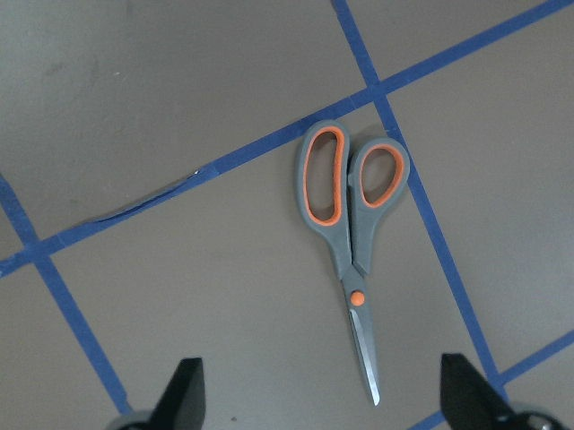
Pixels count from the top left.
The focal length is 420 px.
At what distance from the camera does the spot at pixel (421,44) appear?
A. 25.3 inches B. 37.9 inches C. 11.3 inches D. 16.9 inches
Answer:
C
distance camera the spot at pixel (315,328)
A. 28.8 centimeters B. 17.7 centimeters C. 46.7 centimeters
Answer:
A
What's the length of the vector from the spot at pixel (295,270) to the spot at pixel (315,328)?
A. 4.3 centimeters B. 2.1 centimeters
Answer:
A
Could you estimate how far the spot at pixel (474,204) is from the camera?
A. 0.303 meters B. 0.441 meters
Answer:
A
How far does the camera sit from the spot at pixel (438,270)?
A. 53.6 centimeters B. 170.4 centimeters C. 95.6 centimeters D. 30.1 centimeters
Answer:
D
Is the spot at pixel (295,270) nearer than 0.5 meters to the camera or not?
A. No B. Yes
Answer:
B
